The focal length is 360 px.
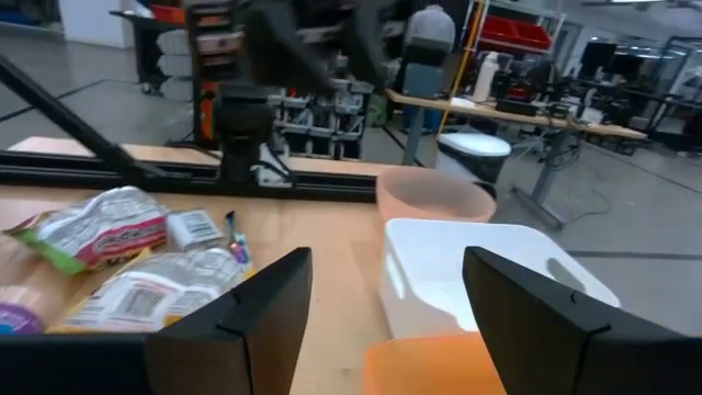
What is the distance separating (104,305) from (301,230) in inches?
9.88

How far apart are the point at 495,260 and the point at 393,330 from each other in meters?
0.274

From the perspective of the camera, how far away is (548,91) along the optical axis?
2928mm

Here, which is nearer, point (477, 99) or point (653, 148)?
point (477, 99)

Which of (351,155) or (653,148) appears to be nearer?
(351,155)

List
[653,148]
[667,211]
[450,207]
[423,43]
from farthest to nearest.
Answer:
[653,148] > [667,211] > [423,43] > [450,207]

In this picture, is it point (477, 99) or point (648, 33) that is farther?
point (648, 33)

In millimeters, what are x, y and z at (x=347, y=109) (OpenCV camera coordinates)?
(-33, -556, 2168)

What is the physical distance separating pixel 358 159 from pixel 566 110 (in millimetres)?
1519

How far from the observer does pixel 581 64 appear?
450.9 centimetres

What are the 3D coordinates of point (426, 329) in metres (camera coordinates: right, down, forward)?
(0.061, 0.107, 0.294)

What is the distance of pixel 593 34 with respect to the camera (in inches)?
178.84

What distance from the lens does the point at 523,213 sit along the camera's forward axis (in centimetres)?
286.9

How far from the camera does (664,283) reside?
2.198 m

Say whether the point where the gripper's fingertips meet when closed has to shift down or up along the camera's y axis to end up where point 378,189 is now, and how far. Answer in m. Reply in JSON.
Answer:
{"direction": "up", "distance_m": 0.034}

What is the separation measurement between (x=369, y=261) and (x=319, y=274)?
0.071 meters

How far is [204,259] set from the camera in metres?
0.319

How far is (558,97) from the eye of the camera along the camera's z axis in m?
2.885

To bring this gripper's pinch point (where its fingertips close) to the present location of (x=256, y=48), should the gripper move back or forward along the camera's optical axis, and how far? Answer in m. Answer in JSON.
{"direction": "forward", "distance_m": 0.135}

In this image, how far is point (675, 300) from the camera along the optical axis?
205.2cm

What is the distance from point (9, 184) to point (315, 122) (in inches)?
71.61

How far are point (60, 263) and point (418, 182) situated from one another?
463 millimetres

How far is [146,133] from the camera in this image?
2.782m

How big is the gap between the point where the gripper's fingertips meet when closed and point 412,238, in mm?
282

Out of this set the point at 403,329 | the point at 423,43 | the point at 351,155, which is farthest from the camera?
the point at 351,155

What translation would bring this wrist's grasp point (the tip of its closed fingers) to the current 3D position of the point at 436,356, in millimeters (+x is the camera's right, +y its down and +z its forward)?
(51, 97, 153)

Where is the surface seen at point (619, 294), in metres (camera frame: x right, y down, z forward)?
(1.532, 0.542, 2.017)
